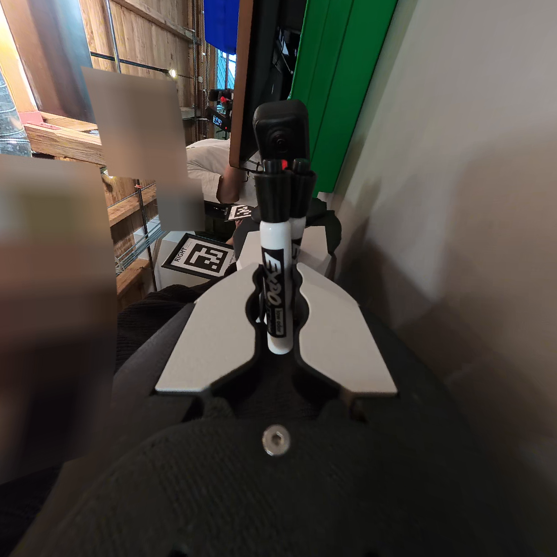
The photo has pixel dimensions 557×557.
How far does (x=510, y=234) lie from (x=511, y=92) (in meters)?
0.064

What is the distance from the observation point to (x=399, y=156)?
0.612 feet

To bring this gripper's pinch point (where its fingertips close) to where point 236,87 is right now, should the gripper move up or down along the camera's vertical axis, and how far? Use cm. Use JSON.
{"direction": "up", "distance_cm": 50.0}

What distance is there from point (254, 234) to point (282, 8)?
717mm

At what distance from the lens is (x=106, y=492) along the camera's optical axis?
0.140 ft

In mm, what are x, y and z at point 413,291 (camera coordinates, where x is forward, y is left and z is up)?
(134, -77, -7)

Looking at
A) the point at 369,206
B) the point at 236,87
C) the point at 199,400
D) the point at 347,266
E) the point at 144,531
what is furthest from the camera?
the point at 236,87

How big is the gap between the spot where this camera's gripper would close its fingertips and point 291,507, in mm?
115

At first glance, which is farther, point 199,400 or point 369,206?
point 369,206

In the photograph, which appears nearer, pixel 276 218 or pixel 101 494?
pixel 101 494

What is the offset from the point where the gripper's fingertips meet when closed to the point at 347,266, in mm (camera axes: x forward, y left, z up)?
(109, -76, 6)

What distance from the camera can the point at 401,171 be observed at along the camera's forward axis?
0.584 feet

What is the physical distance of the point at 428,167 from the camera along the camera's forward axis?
14.5 centimetres

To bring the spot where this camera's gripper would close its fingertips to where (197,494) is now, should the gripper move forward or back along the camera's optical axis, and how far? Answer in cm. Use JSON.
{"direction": "back", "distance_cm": 10.3}

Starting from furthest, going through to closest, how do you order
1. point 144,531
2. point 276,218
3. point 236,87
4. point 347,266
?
point 236,87 → point 347,266 → point 276,218 → point 144,531

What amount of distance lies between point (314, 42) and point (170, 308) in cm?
43.0

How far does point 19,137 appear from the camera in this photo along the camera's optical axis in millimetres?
1606

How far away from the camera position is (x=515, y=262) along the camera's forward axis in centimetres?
8.2

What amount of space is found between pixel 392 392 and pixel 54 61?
2.892 m

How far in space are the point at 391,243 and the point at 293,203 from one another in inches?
3.62

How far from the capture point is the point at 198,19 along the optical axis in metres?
4.592

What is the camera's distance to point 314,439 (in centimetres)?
5.1

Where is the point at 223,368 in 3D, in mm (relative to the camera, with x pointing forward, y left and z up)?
(70, 16, -27)

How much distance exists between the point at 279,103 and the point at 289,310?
0.168m

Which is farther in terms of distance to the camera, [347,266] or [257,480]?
[347,266]

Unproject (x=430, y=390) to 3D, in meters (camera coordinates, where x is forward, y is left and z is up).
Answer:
(0.065, -0.043, -0.031)

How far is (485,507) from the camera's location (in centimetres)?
4.5
